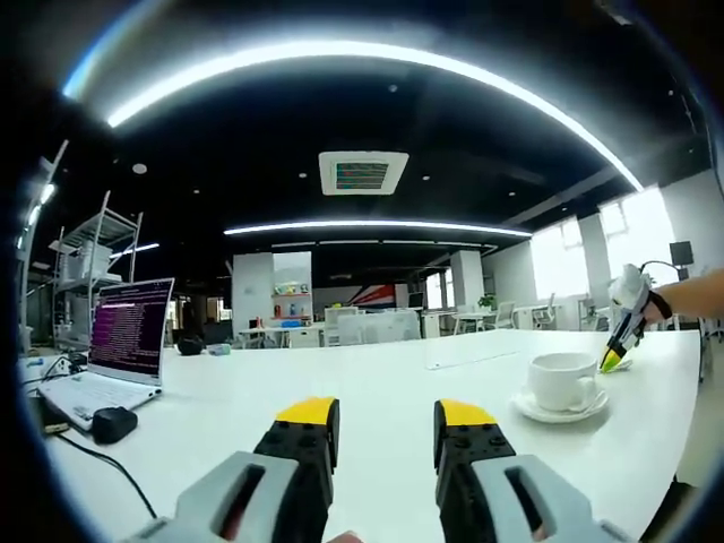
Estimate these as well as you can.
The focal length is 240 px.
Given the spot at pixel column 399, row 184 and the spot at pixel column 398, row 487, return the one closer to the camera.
the spot at pixel column 398, row 487
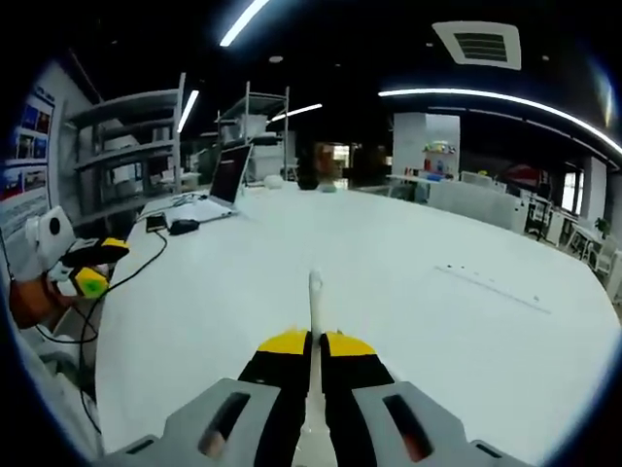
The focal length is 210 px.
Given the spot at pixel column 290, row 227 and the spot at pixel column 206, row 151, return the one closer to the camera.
the spot at pixel column 290, row 227
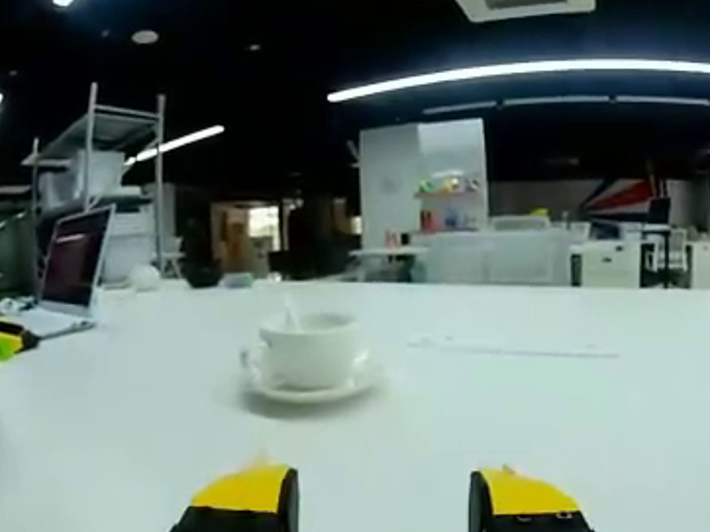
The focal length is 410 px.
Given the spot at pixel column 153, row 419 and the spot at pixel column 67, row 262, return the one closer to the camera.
the spot at pixel column 153, row 419
